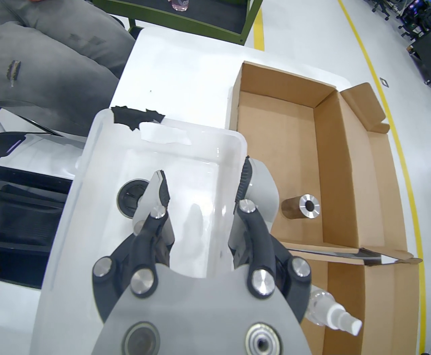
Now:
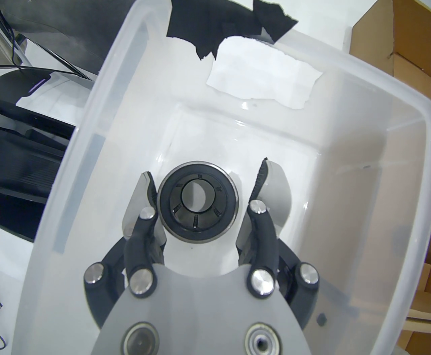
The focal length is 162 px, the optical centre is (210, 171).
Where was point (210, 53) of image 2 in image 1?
[136, 128]
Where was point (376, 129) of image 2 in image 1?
[229, 148]
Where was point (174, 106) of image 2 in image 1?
[126, 152]
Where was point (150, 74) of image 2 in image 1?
[108, 140]
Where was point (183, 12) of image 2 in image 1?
[119, 115]
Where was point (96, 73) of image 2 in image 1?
[68, 132]
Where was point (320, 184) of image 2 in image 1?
[221, 182]
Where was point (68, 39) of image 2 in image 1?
[44, 110]
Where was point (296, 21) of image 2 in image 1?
[164, 115]
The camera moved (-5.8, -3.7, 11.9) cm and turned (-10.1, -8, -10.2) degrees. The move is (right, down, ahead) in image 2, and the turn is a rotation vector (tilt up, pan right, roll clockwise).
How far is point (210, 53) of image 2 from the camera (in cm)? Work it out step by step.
In image 1: (136, 128)
Lens distortion: small
With the camera's turn undone = (136, 128) rotated by (10.1, 8, 10.2) degrees = (169, 88)
Shift in x = 169 − 210 = -41 px
Pixels from centre = 169 − 210 = -41 px
Depth = (focal length × move right − pixels from centre × move ahead) ÷ shift = (162 × (-5.8) − (-41) × 11.9) ÷ (-41) = (-939.6 − (-487.9)) ÷ (-41) = -451.7 ÷ (-41) = 11.0 cm
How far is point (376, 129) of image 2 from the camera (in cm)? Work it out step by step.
In image 1: (229, 148)
Lens distortion: too large to triangulate
Depth ≈ 11.5 cm
